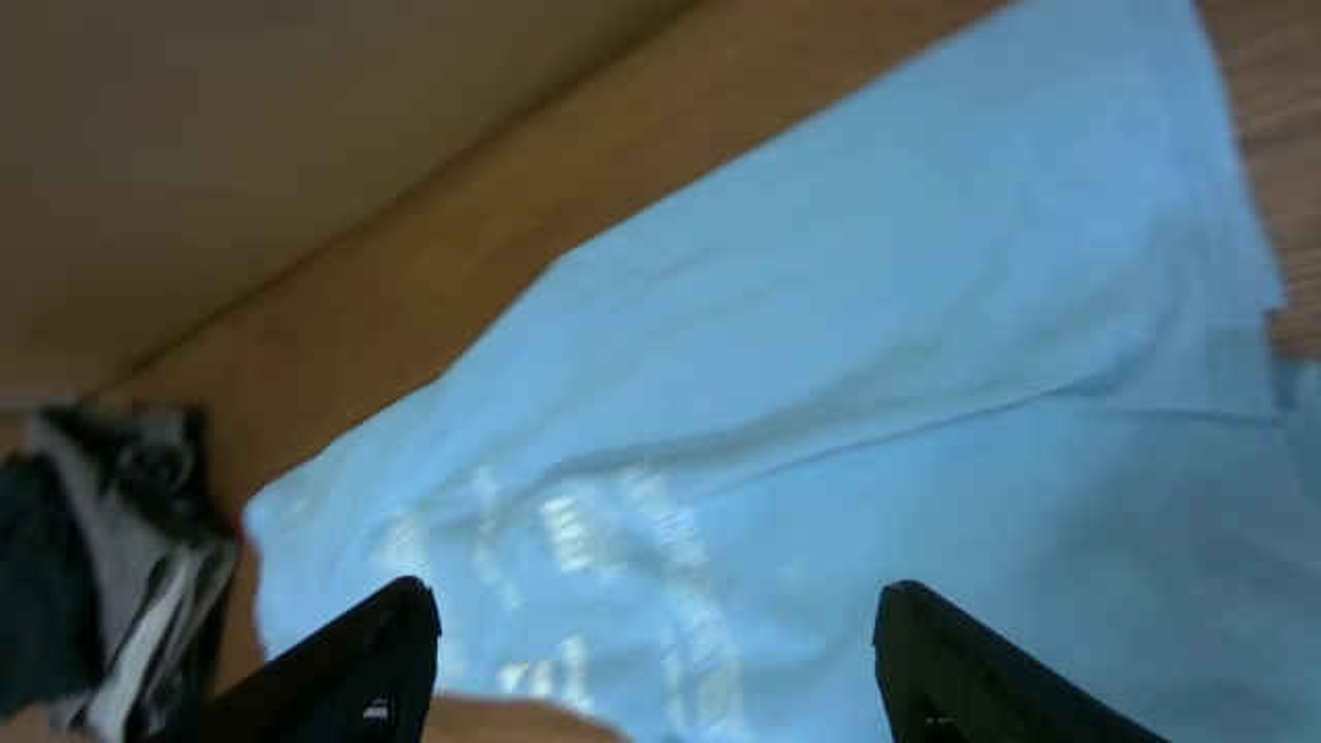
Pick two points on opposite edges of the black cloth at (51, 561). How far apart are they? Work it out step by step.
Actual size ~ 20.9 cm
Edges: (51, 467), (51, 698)
Size in pixels = 698 - 467 = 231 px
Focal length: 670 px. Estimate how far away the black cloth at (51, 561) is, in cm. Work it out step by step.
Distance = focal length * actual size / size in pixels = 670 * 20.9 / 231 = 60.6 cm
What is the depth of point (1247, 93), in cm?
22.3
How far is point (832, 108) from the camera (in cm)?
30.5
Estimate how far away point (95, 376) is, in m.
0.748
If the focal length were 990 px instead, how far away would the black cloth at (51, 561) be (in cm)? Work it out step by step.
Distance = focal length * actual size / size in pixels = 990 * 20.9 / 231 = 89.6 cm
